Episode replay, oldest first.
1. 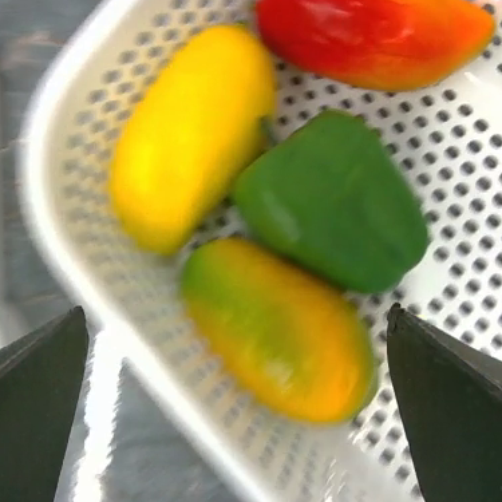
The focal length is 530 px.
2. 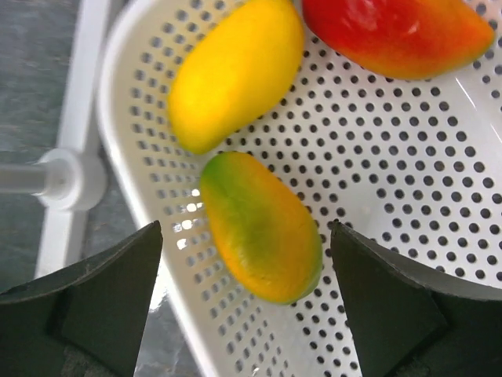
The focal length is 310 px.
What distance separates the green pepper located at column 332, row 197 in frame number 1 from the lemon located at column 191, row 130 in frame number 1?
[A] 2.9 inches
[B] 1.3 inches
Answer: A
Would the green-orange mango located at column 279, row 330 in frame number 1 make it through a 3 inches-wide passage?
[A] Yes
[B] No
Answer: A
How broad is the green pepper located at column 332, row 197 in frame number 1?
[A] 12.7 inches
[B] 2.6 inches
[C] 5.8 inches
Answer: B
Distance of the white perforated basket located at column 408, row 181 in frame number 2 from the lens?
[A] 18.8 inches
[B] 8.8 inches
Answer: B
